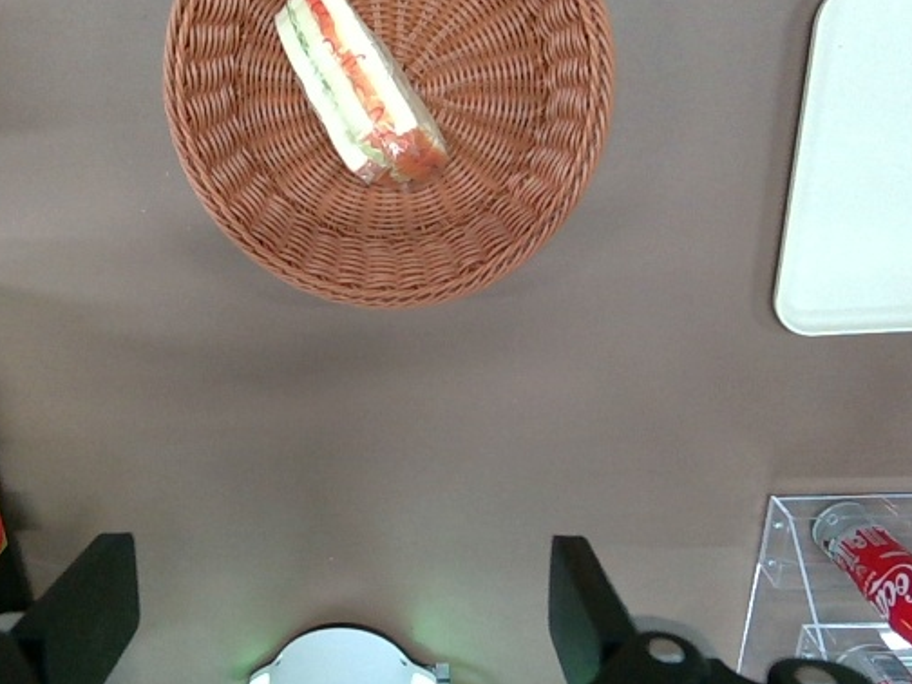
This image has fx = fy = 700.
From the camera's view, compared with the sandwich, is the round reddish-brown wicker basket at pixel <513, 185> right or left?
right

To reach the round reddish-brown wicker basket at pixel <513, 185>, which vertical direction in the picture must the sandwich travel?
down

